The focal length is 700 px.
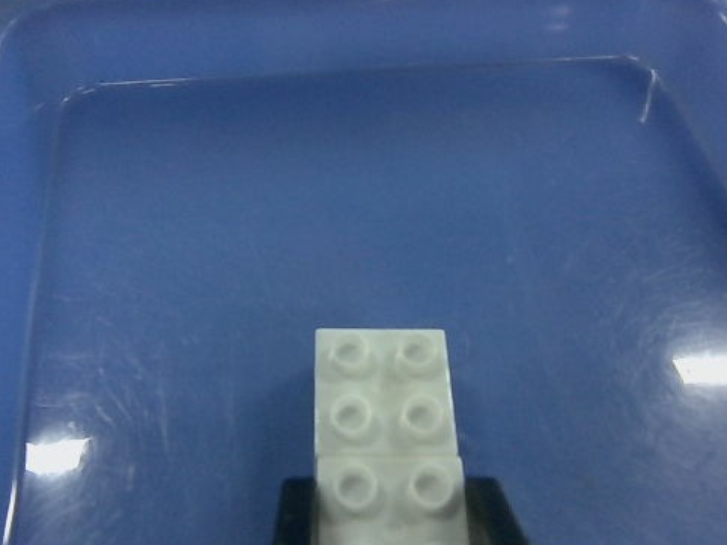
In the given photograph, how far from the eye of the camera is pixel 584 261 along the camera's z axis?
0.700 ft

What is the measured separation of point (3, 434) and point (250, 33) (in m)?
0.151

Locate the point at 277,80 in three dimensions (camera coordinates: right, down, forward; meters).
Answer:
(-0.031, -0.070, 0.251)

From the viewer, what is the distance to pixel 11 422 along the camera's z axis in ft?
0.562

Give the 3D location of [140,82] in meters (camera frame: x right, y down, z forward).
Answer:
(-0.079, -0.068, 0.245)

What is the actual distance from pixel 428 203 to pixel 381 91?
5.4cm

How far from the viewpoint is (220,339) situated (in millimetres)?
190

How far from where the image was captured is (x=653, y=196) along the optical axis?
23.0 cm

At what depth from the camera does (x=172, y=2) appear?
0.230 metres

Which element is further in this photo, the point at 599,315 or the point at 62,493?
the point at 599,315

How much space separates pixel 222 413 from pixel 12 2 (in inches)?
5.95

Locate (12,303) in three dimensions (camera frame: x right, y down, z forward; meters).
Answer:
(-0.095, 0.008, 0.187)

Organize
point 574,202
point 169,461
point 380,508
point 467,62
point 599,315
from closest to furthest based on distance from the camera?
point 380,508, point 169,461, point 599,315, point 574,202, point 467,62

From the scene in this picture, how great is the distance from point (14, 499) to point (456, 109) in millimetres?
183

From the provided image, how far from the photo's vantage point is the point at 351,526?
14.2 centimetres

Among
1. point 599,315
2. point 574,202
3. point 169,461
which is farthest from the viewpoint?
point 574,202

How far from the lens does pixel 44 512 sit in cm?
16.1

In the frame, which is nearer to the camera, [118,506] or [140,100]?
[118,506]

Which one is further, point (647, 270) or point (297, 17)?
point (297, 17)

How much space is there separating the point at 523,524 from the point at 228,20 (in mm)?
183

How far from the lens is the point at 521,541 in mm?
130

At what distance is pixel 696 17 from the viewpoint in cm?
24.9

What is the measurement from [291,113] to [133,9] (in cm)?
6.2
